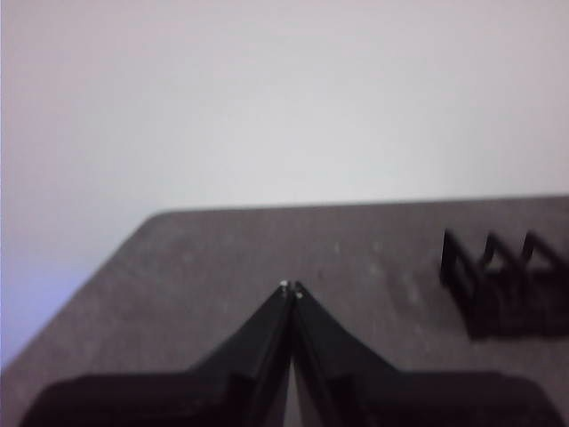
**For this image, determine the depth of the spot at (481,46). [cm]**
Roughly 68.9 cm from the viewpoint.

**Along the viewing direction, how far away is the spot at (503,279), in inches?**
Its depth is about 19.4 in.

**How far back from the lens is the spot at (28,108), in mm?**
I'd estimate 722 mm.

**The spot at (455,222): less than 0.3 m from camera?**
no

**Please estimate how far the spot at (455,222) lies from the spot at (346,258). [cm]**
22.3 cm or so.

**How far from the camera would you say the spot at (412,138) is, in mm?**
About 752 mm from the camera.

